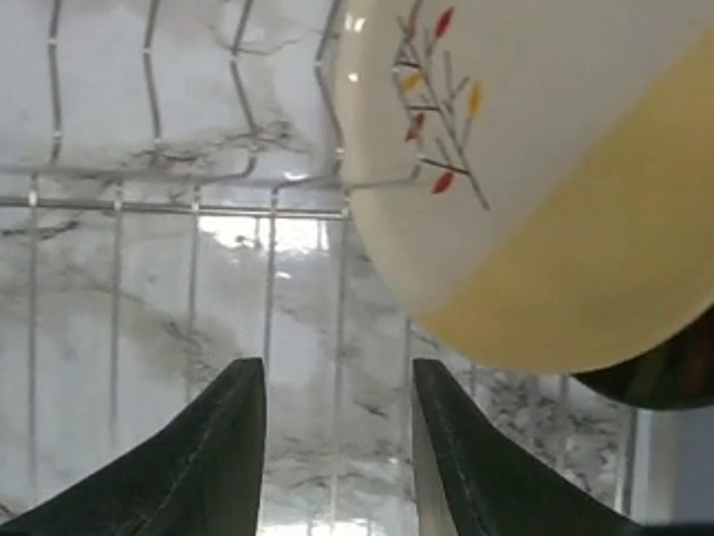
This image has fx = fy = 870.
L/R of the cream plate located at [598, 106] w.r.t. gripper = right
end effector to the cream plate axial (cm) = 12
